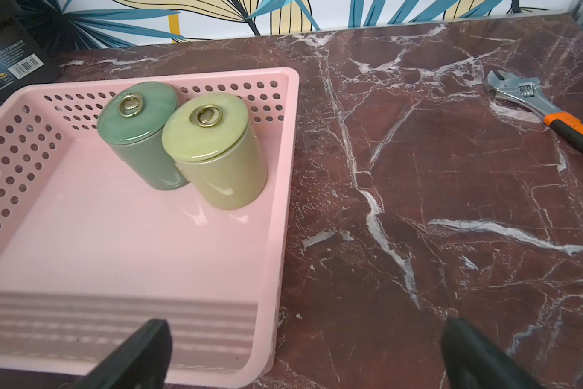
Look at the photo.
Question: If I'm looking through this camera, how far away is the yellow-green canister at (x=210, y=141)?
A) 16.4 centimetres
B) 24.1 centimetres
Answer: B)

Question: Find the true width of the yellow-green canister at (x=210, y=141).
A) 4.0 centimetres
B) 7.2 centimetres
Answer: B)

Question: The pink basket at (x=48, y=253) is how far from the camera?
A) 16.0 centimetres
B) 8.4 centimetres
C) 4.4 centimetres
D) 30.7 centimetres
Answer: D)

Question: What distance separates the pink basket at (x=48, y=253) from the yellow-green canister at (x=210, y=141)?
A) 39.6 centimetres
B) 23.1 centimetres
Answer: B)

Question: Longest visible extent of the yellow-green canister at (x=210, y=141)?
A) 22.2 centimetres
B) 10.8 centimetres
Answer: B)

